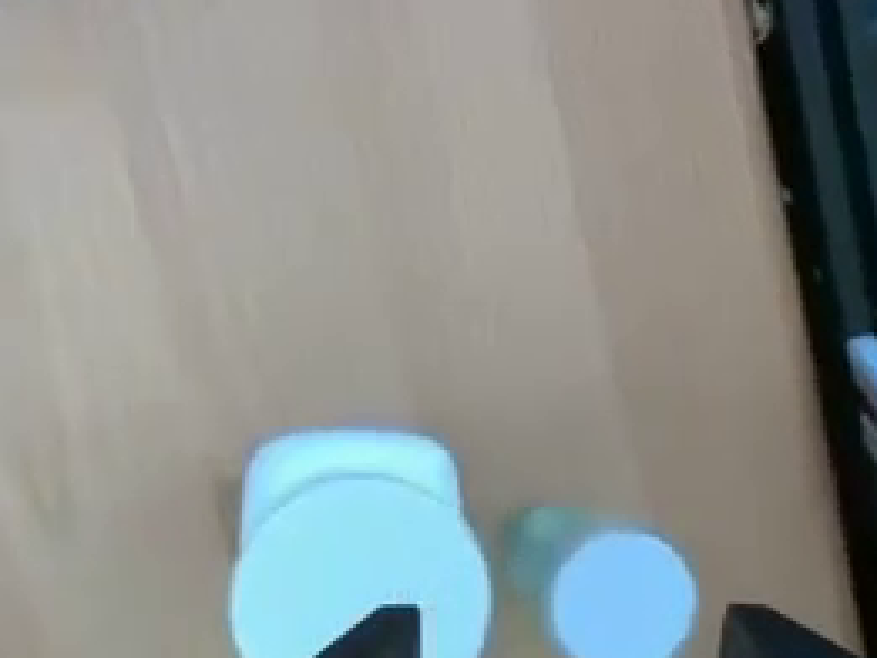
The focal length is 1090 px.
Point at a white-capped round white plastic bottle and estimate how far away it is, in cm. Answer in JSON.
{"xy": [357, 532], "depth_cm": 16.2}
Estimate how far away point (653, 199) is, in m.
0.252
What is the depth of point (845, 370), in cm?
26.0
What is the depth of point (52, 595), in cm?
23.8
